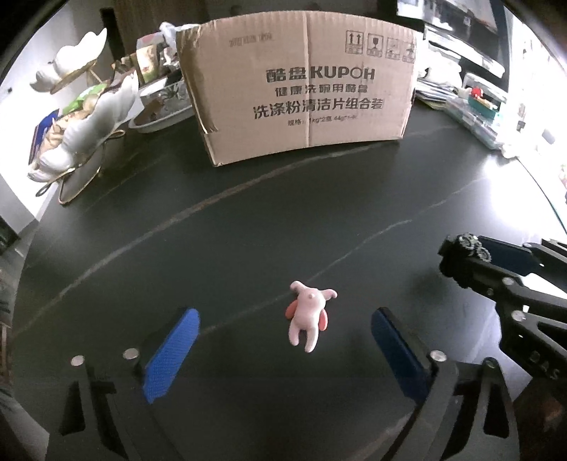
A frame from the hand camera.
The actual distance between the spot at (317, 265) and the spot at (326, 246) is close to 1.7 cm.
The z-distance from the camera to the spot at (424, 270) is 14.0 cm.
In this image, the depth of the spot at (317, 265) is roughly 15.1 cm.
